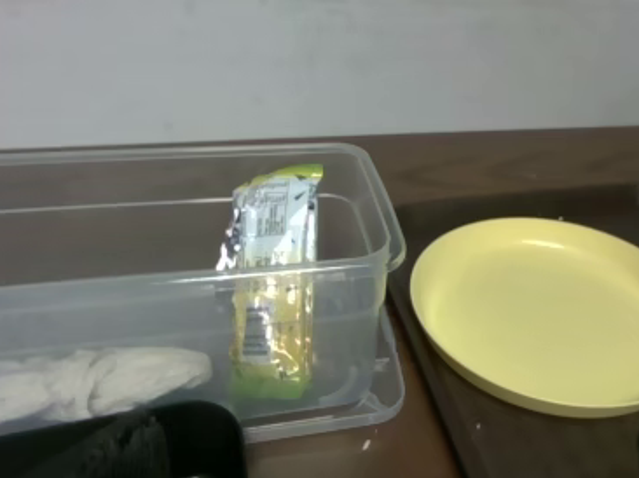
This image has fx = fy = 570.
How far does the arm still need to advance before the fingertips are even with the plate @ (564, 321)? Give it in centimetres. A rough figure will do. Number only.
23
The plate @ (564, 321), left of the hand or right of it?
right
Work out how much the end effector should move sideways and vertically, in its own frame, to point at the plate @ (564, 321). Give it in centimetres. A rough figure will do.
right 11, down 14
